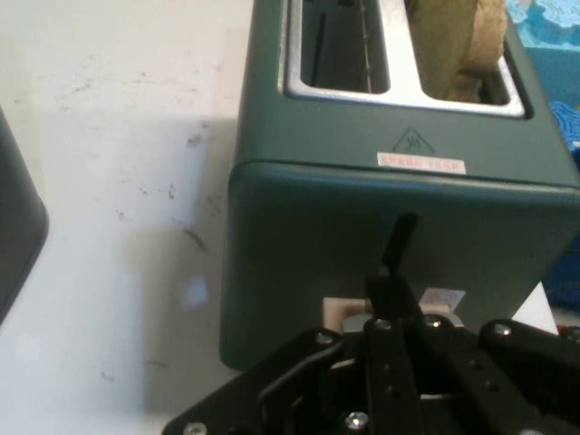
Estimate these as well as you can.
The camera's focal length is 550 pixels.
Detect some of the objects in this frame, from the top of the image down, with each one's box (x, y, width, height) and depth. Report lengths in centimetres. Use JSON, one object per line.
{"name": "green toaster", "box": [220, 0, 360, 369], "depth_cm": 18.5}
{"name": "bread slice", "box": [408, 0, 100, 102], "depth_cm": 24.0}
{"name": "dark gray object", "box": [0, 110, 48, 213], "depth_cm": 31.6}

